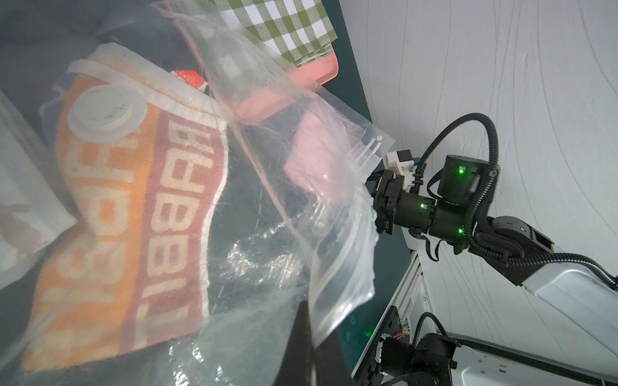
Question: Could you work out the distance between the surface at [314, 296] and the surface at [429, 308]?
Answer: 31.4 in.

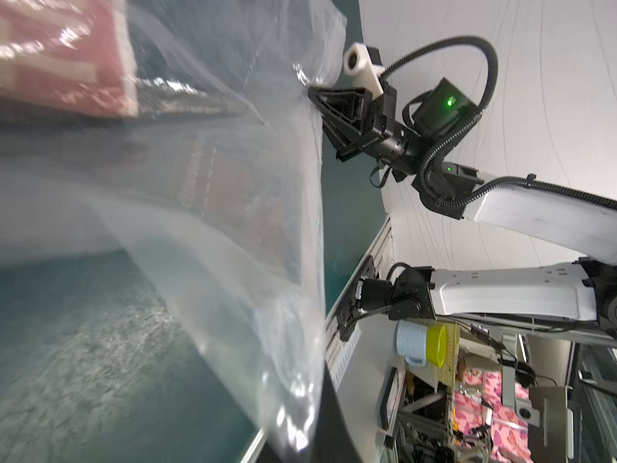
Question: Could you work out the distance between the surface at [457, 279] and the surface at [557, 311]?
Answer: 4.8 in.

